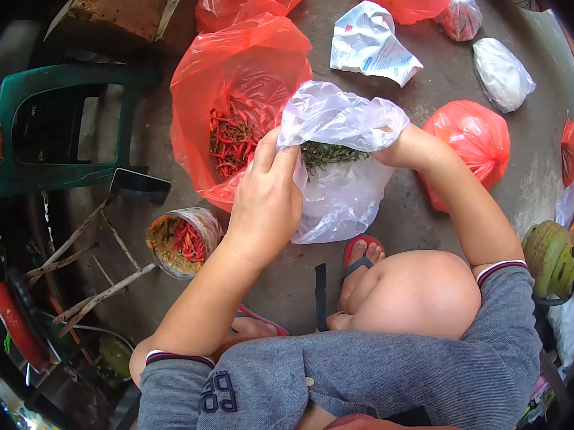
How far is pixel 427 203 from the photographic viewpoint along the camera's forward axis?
0.474 m

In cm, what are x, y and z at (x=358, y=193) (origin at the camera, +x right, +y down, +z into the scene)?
(10.0, -2.9, 29.5)

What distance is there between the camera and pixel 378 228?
508 mm

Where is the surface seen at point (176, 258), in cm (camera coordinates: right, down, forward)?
(-24.2, 9.4, 43.4)

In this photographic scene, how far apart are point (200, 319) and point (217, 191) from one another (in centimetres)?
16.9

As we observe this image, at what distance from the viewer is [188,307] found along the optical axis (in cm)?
21.1

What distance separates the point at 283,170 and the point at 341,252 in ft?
1.246

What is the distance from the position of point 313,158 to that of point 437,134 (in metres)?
0.259

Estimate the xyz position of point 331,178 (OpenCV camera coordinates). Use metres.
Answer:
(0.081, -0.065, 0.391)

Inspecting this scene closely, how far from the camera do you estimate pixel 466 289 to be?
0.158 m

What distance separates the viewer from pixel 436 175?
0.687 ft

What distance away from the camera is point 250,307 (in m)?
0.620

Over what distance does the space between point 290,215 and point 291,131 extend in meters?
0.082

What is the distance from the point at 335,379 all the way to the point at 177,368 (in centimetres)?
17.0

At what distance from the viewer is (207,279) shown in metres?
0.214

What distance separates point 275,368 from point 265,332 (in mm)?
425

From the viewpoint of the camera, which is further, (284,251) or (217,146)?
(284,251)

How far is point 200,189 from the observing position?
291 mm

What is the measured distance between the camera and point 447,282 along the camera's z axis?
0.172 m
